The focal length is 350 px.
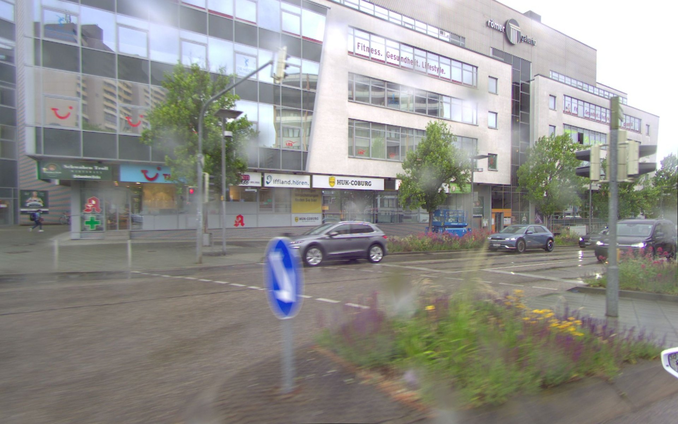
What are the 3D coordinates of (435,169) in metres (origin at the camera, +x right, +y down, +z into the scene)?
(6.64, -3.07, 24.69)

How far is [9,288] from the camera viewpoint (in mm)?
8111

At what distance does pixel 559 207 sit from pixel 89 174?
42.1 m

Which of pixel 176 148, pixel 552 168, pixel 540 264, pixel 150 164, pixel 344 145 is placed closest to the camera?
pixel 540 264

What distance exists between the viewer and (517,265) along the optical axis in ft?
40.3

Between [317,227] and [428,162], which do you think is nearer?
[317,227]

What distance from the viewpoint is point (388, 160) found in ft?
97.2

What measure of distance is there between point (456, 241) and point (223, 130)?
14.1 m

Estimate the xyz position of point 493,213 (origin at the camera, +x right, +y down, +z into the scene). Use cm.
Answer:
(1874, -15, 4295)

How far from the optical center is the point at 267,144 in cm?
2412

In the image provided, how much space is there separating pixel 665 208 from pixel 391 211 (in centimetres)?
4895

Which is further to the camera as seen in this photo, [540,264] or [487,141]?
[487,141]

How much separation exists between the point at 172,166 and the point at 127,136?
16.3 feet

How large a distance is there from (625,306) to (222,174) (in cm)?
1453

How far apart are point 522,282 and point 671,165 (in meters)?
65.7

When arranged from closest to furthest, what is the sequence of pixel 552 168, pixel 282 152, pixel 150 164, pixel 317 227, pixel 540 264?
pixel 317 227
pixel 540 264
pixel 150 164
pixel 282 152
pixel 552 168

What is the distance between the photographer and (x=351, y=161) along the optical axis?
27669mm

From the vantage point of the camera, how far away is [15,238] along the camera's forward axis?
1996cm

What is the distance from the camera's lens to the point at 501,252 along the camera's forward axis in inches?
778

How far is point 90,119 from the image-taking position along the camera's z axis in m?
18.6

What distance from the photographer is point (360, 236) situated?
13.4 m

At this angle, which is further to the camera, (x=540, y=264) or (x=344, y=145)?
(x=344, y=145)

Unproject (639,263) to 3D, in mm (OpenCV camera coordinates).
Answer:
(6584, 1047, 7688)
